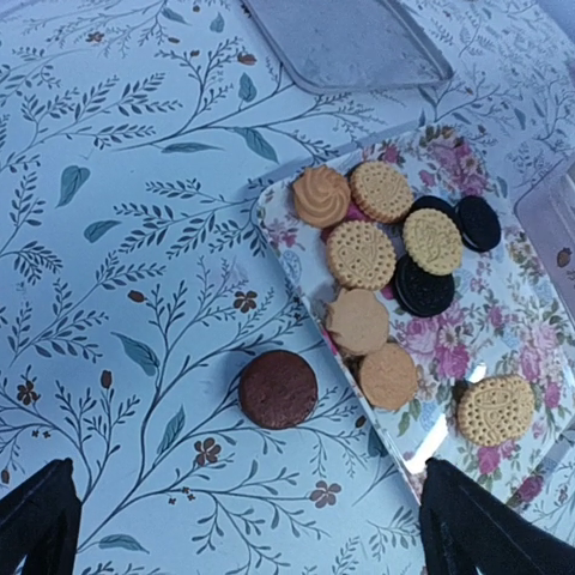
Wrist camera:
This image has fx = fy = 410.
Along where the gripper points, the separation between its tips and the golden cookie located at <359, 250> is 7 inches.
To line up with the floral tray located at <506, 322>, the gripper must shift right.
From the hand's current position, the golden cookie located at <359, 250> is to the right.
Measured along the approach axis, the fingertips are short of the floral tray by 7 inches.
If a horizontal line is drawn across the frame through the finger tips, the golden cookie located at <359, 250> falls above it.
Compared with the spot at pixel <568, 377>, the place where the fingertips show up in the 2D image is lower.
